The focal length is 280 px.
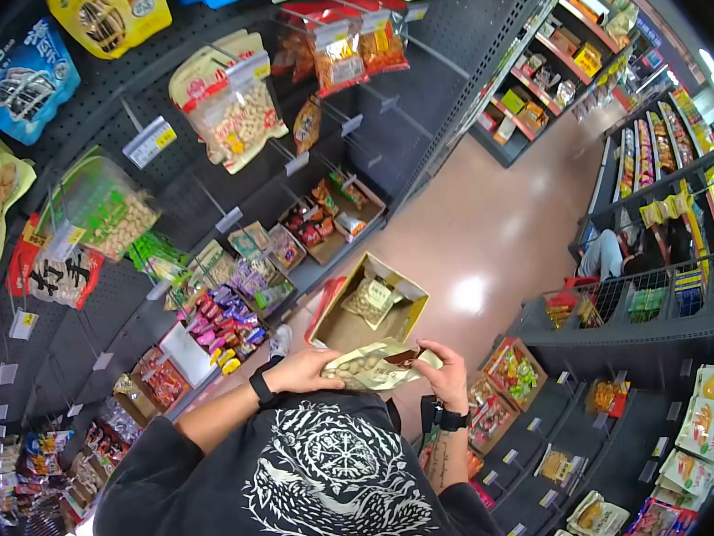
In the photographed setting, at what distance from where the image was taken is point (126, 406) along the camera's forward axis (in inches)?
38.67

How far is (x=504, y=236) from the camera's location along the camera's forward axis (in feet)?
6.57

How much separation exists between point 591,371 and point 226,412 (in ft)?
4.81

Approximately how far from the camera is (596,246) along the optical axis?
1.43 m

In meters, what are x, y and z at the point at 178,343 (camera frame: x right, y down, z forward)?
(-0.874, 0.365, 1.138)

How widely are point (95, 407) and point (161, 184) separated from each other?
125.5cm

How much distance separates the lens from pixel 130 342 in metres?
0.81

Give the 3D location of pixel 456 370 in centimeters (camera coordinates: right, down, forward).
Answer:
(16.6, 16.8, 41.9)

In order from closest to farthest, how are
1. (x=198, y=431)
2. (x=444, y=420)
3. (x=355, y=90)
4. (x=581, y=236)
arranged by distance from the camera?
(x=198, y=431) → (x=444, y=420) → (x=355, y=90) → (x=581, y=236)

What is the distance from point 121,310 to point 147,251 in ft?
1.20

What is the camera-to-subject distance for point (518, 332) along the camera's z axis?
1377 millimetres

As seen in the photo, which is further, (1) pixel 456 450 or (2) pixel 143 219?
(2) pixel 143 219

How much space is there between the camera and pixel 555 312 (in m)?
1.38

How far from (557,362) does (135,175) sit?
1.88m

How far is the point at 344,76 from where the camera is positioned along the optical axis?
1.625ft

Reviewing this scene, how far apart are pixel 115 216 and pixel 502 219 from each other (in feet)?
7.35

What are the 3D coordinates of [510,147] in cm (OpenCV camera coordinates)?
(116.5, -90.9, 173.5)

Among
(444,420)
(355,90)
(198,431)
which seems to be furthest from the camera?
(355,90)

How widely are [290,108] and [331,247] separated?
79.0 cm

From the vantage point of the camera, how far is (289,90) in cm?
55.0

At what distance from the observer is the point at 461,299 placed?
5.476 feet

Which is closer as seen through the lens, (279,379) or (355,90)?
(279,379)

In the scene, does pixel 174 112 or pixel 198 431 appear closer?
pixel 198 431
